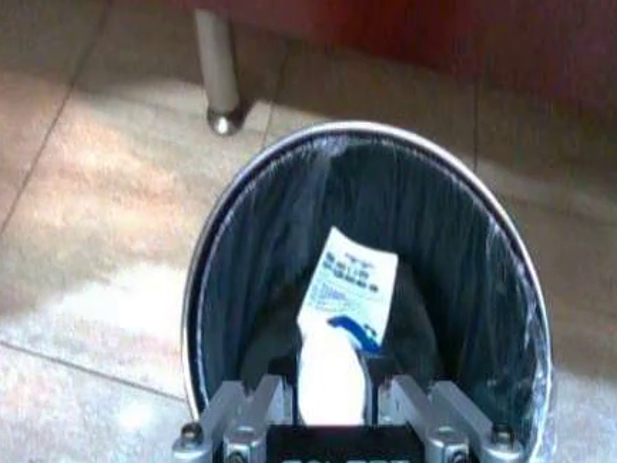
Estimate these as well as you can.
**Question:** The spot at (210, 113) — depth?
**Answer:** Around 67.4 cm

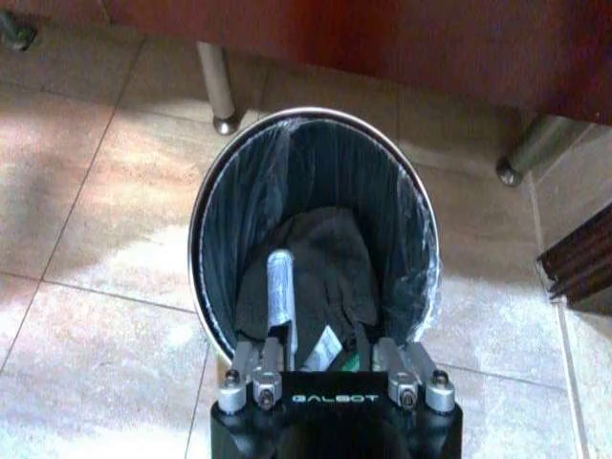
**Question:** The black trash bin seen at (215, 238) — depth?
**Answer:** Around 33.0 cm

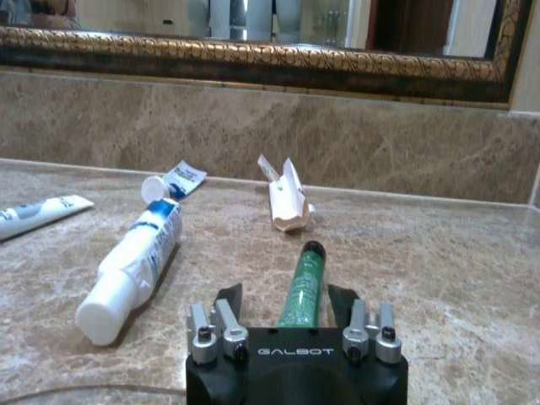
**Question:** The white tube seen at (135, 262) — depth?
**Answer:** Around 20.8 cm

